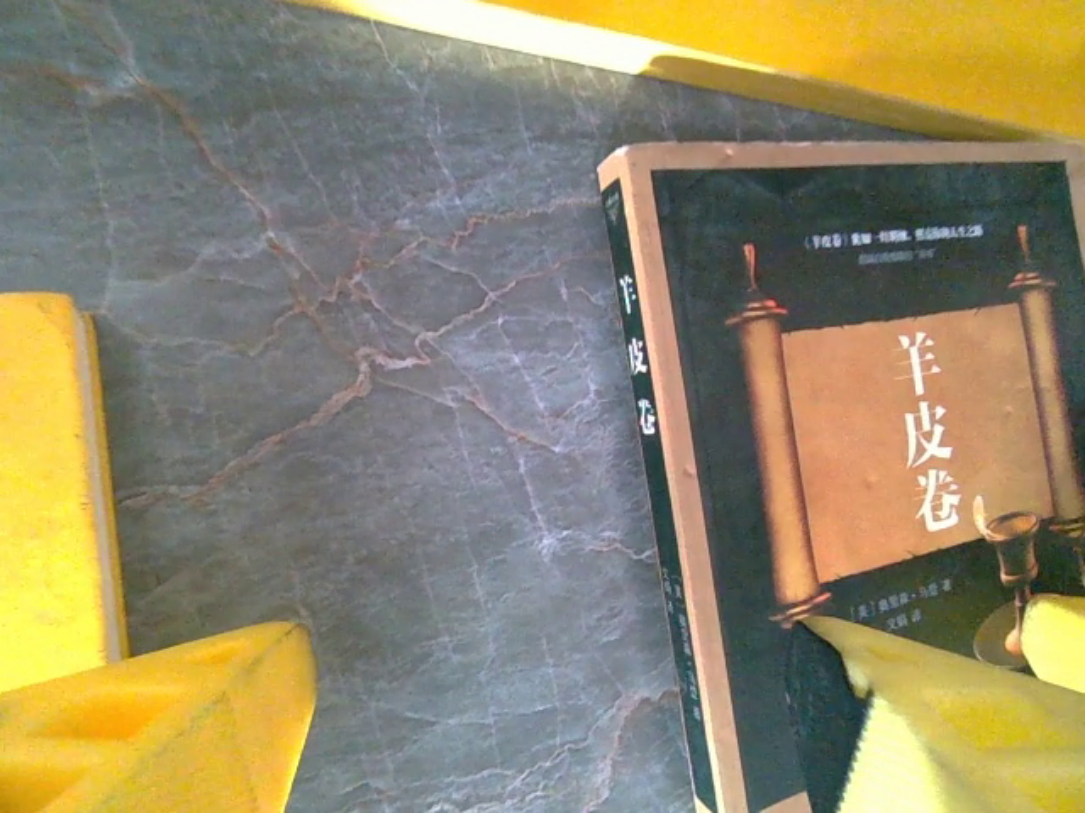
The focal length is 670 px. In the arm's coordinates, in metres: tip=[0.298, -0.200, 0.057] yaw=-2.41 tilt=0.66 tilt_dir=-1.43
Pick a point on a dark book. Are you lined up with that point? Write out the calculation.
Dark book: pixel (853, 317)
Spot straight below the gripper: (456, 597)
Error right in the picture ≈ 0.092 m
Error up in the picture ≈ 0.061 m
Picture right, in the arm's axes = (cos(yaw), sin(yaw)) = (cos(-2.41), sin(-2.41)) = (-0.744, -0.668)
Picture up, in the arm's axes = (-sin(yaw), cos(yaw)) = (0.668, -0.744)
Move = error right × picture right + error up × picture up = 0.092 × (-0.744, -0.668) + 0.061 × (0.668, -0.744) = (-0.028, -0.107) m
Target = tip + move = (0.298, -0.200) + (-0.028, -0.107) = (0.270, -0.307) m
Length of the move = √((-0.028)² + (-0.107)²) = 0.111 m
Lined up (within 0.02 m)? 0.111 ≥ 0.02, so no
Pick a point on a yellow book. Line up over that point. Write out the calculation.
Yellow book: pixel (61, 619)
Spot straight below the gripper: (456, 597)
Error right in the picture ≈ -0.064 m
Error up in the picture ≈ 0.005 m (measured in the arm's xy plane; from this camera angle, the point appears below the landing spot)
Picture right, in the arm's axes = (cos(yaw), sin(yaw)) = (cos(-2.41), sin(-2.41)) = (-0.744, -0.668)
Picture up, in the arm's axes = (-sin(yaw), cos(yaw)) = (0.668, -0.744)
Move = error right × picture right + error up × picture up = -0.064 × (-0.744, -0.668) + 0.005 × (0.668, -0.744) = (0.051, 0.039) m
Target = tip + move = (0.298, -0.200) + (0.051, 0.039) = (0.349, -0.161) m
Length of the move = √(0.051² + 0.039²) = 0.064 m
Lined up to begin with (within 0.02 m)? 0.064 ≥ 0.02, so no
